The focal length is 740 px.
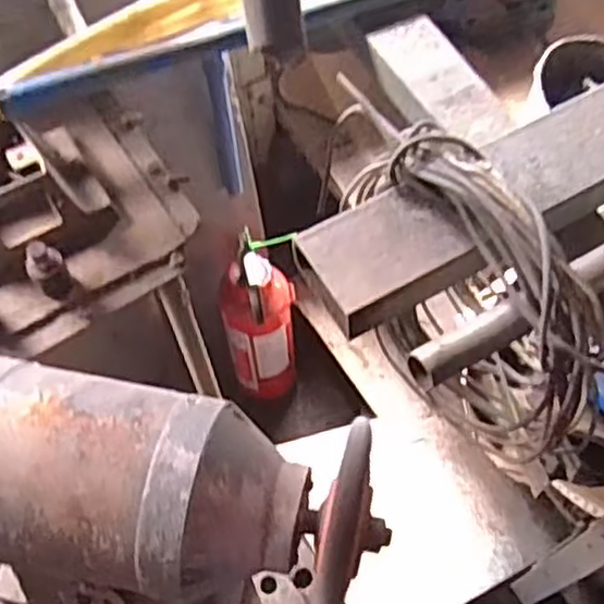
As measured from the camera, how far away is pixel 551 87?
140.3 cm

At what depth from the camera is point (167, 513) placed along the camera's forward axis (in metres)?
0.388

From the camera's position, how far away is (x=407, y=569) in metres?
1.239

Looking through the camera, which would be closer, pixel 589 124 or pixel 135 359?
pixel 589 124

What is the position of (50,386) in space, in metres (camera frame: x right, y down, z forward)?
(-0.144, 0.052, 0.434)

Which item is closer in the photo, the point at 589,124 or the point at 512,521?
the point at 589,124

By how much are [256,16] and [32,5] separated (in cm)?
52.3

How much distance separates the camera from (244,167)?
130.4 centimetres

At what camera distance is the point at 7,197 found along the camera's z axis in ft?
2.765

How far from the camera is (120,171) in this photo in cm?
92.1

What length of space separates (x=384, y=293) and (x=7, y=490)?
0.380 meters

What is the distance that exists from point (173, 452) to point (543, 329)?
380mm

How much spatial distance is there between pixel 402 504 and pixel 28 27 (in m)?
0.935

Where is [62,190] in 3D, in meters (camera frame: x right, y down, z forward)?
(-0.252, -0.108, 0.846)

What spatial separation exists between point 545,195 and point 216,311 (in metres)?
0.817

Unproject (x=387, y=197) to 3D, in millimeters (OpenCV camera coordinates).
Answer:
(83, -92, 731)

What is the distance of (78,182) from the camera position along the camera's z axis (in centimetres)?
89.0

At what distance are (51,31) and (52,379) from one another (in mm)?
612

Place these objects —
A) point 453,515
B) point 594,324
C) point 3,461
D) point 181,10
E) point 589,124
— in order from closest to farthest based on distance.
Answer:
point 3,461 → point 594,324 → point 589,124 → point 181,10 → point 453,515

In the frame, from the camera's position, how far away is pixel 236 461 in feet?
1.350

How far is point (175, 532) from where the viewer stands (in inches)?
15.22

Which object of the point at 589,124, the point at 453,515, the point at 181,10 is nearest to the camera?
the point at 589,124

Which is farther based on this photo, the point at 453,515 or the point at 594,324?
the point at 453,515
